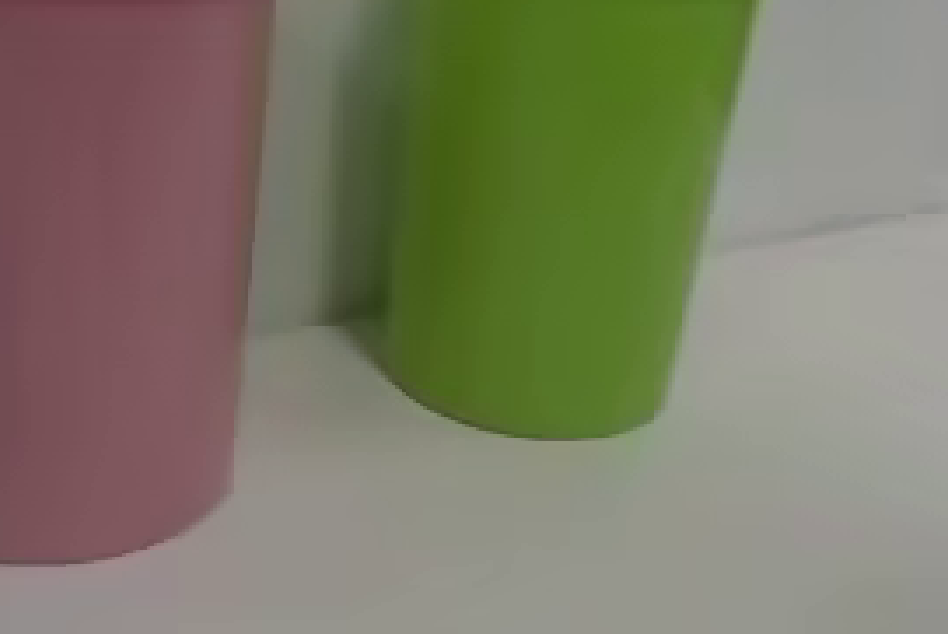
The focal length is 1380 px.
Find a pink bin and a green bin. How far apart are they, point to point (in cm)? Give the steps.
Pink bin: at (43, 173), depth ≈ 44.7 cm
Green bin: at (568, 127), depth ≈ 58.9 cm
Offset across the image ≈ 18.1 cm
Depth offset = 58.9 - 44.7 = 14.2 cm
Distance = √(offset across the image² + depth offset²) = √(18.1² + 14.2²) = 23.0 cm
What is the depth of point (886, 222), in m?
1.022
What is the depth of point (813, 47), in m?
0.878
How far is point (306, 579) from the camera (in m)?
0.533
